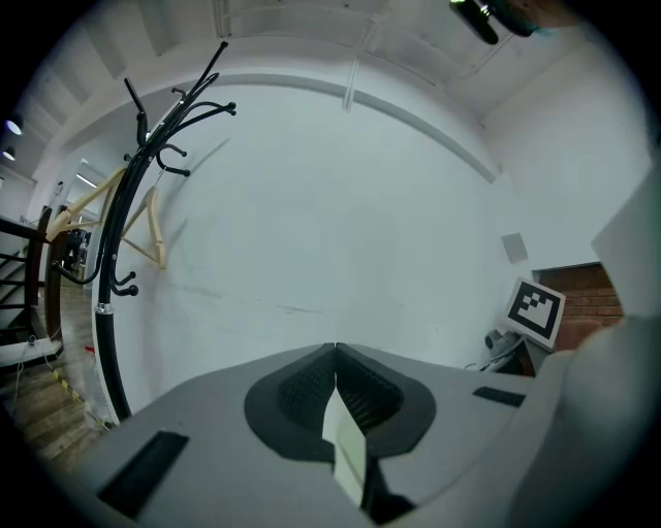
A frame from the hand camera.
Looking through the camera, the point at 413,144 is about 70 centimeters away.
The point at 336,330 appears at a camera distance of 47 centimeters.
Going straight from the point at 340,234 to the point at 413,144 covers 74 centimeters.
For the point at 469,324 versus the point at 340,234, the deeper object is the point at 469,324.
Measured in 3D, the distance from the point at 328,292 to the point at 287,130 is 70 centimeters.
